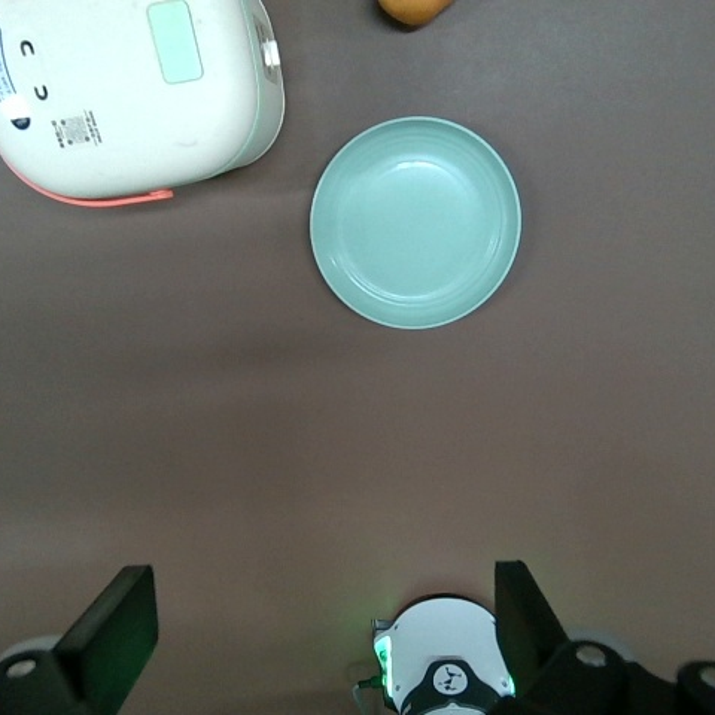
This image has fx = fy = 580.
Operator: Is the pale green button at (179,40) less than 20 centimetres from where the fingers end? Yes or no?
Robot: No
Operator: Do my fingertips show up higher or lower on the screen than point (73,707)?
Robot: Higher
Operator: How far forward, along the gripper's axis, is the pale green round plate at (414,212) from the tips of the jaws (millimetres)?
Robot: Approx. 419 millimetres
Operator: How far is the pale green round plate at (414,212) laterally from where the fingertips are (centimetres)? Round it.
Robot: 5 centimetres to the right
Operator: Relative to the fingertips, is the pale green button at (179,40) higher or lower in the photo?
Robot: Higher
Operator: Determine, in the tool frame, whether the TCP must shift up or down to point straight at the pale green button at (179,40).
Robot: Up
